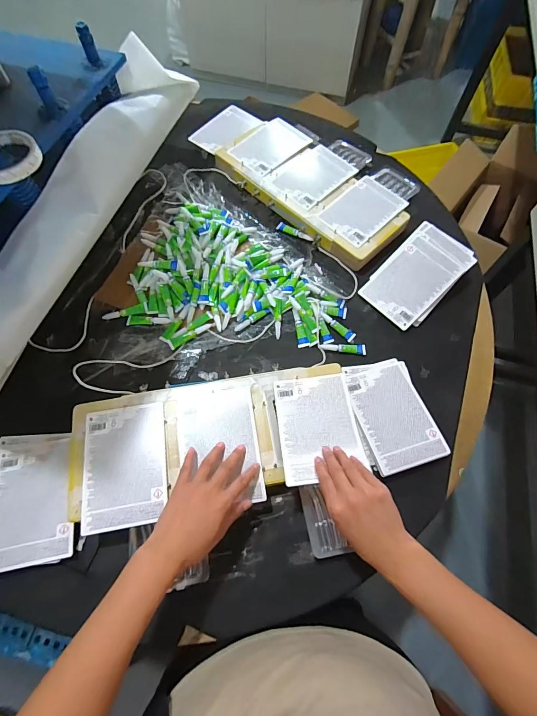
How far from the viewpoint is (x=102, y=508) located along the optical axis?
0.470m

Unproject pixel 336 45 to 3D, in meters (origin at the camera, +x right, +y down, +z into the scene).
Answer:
(0.382, -1.769, 1.955)

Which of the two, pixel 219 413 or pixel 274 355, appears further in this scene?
pixel 274 355

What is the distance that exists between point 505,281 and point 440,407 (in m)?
0.827

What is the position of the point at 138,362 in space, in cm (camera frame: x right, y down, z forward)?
(-22.8, 0.7, 60.4)

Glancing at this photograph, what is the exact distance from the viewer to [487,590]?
113.6cm

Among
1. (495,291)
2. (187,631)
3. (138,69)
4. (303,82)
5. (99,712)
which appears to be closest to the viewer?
(99,712)

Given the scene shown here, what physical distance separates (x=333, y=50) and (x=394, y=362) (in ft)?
7.342

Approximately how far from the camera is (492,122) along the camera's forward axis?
1.996 meters

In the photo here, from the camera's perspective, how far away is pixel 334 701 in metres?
0.310

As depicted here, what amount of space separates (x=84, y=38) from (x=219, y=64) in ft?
7.203

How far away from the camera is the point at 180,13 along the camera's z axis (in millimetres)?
2050

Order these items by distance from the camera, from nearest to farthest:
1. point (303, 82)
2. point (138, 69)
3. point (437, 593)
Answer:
1. point (437, 593)
2. point (138, 69)
3. point (303, 82)

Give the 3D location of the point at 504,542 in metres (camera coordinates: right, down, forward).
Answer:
(0.812, 0.634, 1.186)

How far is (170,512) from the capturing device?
41.8 cm

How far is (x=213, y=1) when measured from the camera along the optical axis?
1.928m

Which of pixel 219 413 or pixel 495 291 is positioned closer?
pixel 219 413

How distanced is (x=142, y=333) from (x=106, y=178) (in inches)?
10.00

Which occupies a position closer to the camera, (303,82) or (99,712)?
(99,712)

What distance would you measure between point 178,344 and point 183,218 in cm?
28.8

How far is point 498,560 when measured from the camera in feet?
3.867

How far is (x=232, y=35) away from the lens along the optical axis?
204.9cm

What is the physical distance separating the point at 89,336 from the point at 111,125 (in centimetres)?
34.9
